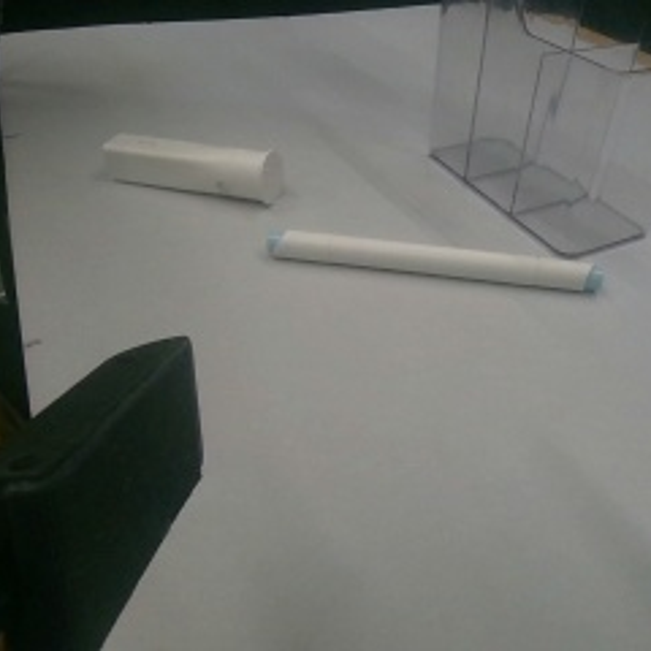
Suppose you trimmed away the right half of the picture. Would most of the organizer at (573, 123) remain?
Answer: no
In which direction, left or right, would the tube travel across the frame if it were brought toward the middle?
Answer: right
